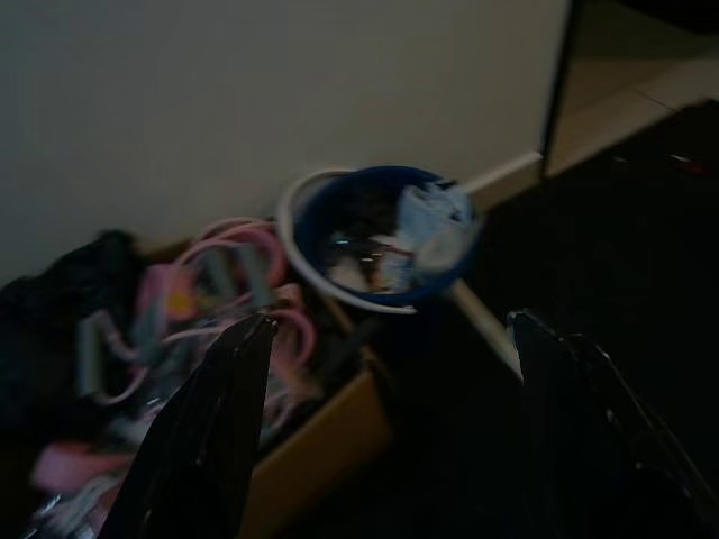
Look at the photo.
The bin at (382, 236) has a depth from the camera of 0.794 m.
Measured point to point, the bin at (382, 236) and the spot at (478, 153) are 0.339 m apart.
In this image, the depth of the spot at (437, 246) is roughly 0.725 m.
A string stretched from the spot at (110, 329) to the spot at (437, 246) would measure 0.481 m.
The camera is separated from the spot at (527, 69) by 0.887 m.
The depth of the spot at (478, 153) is 0.979 m.
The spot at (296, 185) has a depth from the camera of 0.763 m.
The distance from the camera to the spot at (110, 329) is 0.608 m.
